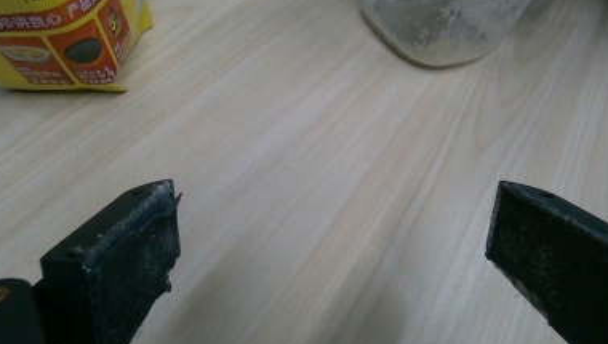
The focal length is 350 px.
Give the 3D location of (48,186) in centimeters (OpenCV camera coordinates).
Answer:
(-9.3, 0.5, 12.5)

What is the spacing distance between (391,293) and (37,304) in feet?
0.33

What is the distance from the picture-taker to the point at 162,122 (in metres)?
0.15

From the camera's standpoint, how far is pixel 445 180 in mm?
151

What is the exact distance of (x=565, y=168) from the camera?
16.4 centimetres

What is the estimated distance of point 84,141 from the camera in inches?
5.39

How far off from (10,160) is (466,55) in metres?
0.23

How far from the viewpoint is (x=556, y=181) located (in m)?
0.16

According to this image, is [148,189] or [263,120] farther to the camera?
[263,120]

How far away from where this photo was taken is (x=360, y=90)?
17.3cm

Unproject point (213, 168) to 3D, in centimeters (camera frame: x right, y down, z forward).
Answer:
(-3.6, -0.1, 13.9)

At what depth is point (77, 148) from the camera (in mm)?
135

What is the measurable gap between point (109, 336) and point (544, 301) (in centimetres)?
8.8

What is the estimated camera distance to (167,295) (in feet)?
0.37

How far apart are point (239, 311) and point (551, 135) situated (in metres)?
0.17

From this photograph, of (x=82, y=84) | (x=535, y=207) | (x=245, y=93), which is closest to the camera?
(x=535, y=207)

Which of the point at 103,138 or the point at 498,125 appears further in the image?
the point at 498,125

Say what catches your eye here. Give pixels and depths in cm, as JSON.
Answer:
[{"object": "pouch", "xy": [50, 36], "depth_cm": 11.1}]
